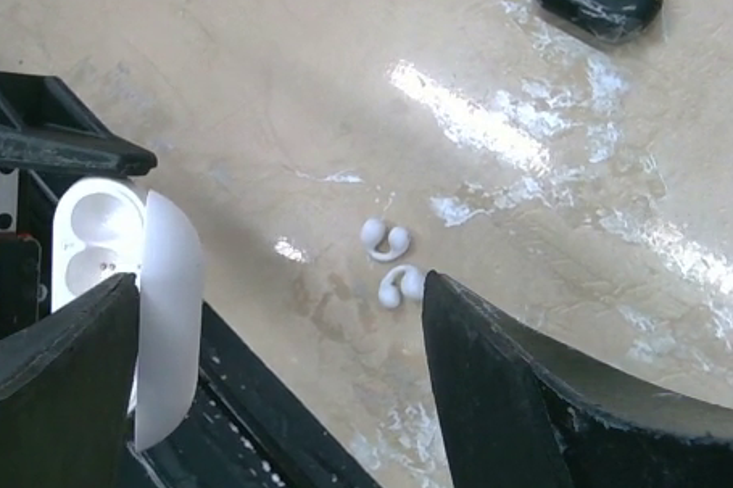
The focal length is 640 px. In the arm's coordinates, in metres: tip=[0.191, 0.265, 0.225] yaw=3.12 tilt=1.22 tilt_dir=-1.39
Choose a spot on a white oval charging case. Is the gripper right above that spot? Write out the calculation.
White oval charging case: at (108, 229)
Spot straight below the gripper: (484, 348)
Offset right in the image ≈ -0.038 m
Offset up in the image ≈ 0.014 m
Image right, in the arm's axes = (cos(yaw), sin(yaw)) = (cos(3.12), sin(3.12)) = (-1.000, 0.022)
Image up, in the arm's axes = (-sin(yaw), cos(yaw)) = (-0.022, -1.000)
Move = offset right × image right + offset up × image up = -0.038 × (-1.000, 0.022) + 0.014 × (-0.022, -1.000) = (0.038, -0.015) m
Goal = tip + move = (0.191, 0.265) + (0.038, -0.015) = (0.229, 0.250) m
Length of the move = √(0.038² + (-0.015)²) = 0.041 m
Lined up (within 0.02 m)? 0.041 ≥ 0.02, so no
